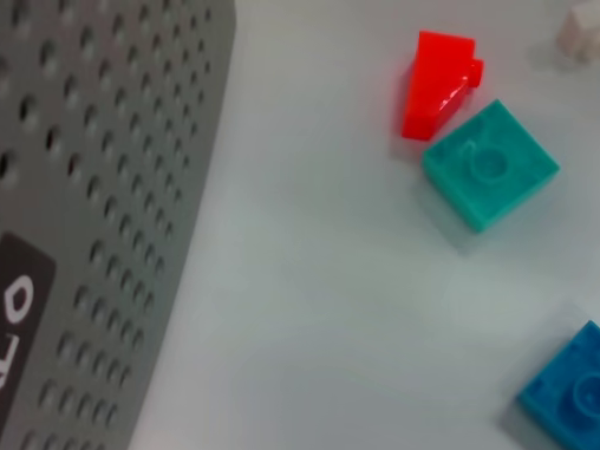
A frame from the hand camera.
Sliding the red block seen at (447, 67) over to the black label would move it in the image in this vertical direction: down.
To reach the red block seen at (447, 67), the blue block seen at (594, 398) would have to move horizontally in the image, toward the left.
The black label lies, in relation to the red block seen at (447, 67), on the left side of it in the image.
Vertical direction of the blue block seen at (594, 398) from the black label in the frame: down
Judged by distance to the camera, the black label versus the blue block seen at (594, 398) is closer.
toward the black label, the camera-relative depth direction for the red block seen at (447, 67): closer
